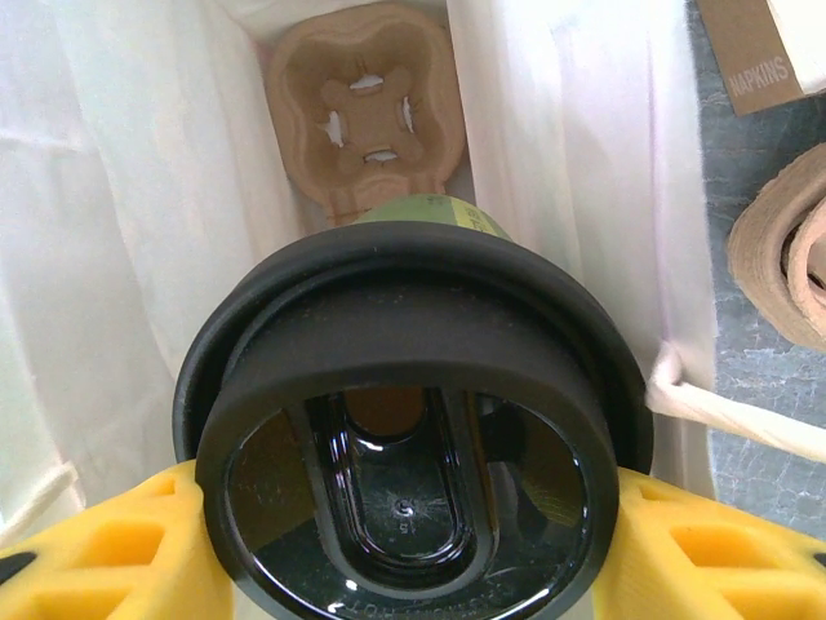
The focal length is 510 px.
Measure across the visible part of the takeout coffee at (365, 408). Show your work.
Real span ≈ 8.4 cm
Edges: (174, 408), (644, 408)
Span in pixels = 644 - 174 = 470 px
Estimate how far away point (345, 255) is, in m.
0.079
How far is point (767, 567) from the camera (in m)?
0.061
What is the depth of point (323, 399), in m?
0.077
